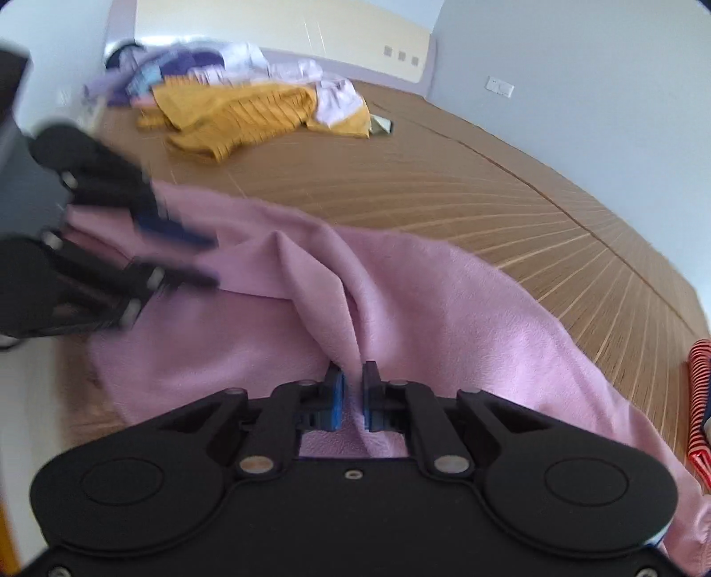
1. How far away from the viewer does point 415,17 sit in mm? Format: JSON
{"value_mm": 1474}
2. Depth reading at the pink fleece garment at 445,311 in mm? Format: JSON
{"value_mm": 185}
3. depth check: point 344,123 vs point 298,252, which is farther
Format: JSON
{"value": "point 344,123"}
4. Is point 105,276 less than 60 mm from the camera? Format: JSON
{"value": false}
